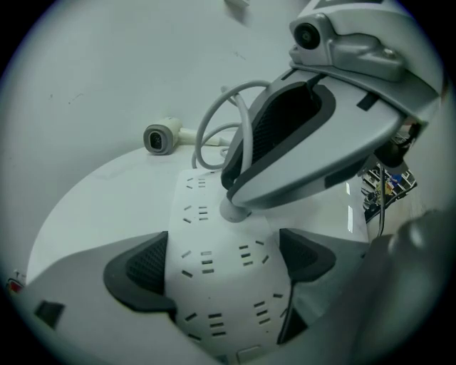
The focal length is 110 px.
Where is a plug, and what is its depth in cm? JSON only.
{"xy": [231, 212], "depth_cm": 9.0}
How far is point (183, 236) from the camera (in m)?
0.077
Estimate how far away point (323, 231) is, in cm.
11.9
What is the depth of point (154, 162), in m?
0.204
